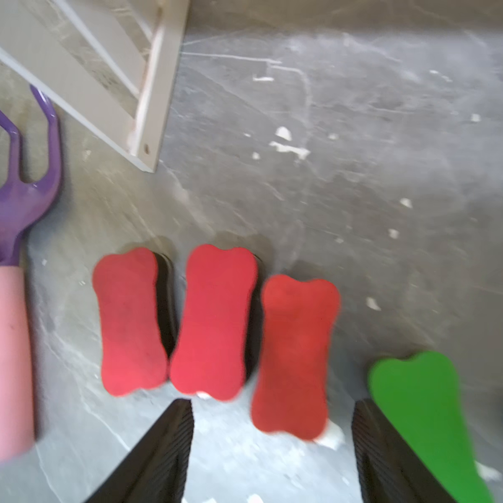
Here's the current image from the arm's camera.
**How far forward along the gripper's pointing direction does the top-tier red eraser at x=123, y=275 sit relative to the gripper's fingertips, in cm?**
Around 7 cm forward.

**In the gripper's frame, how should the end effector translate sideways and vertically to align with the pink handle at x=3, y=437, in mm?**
Go 141 mm left and 61 mm down.

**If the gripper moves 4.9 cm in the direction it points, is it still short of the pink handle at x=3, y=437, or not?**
no

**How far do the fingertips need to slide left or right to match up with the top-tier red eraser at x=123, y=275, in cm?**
Estimate: 8 cm left.

